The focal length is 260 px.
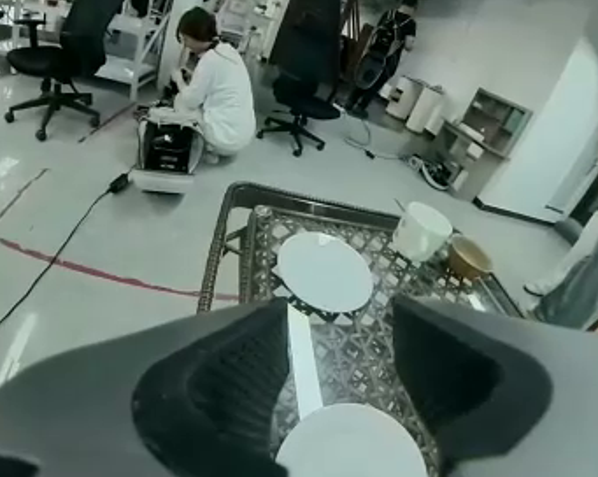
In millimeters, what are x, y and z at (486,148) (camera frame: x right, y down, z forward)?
(2033, -893, 2314)

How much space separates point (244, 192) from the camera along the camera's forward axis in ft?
1.69

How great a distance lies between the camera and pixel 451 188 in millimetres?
2795

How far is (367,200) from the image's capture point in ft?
6.73

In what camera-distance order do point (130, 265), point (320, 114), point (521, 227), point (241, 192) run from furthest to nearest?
point (521, 227)
point (320, 114)
point (130, 265)
point (241, 192)

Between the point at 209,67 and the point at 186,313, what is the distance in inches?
47.68

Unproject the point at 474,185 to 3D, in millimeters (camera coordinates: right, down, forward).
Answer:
(2060, -546, 2669)

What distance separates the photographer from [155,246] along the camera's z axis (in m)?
1.13

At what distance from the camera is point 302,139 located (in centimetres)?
255.4

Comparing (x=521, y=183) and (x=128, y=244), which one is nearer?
(x=128, y=244)

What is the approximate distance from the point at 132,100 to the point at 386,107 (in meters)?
3.87

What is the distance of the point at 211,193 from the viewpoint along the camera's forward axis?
150.6cm

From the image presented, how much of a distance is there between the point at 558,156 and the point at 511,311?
3592mm

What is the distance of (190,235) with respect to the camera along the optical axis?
1244 millimetres

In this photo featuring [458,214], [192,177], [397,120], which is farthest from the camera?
[397,120]

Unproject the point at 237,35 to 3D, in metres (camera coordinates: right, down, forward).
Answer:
(-0.769, -2.204, 2.390)

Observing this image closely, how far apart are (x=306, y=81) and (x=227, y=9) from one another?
4.225 feet

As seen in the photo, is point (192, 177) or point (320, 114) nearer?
point (192, 177)

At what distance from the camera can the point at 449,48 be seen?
3.07 m

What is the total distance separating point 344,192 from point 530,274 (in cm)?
195.9

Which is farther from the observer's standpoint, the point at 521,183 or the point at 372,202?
the point at 521,183

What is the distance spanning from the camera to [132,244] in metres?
1.09

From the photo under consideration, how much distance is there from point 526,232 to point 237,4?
447.6 cm
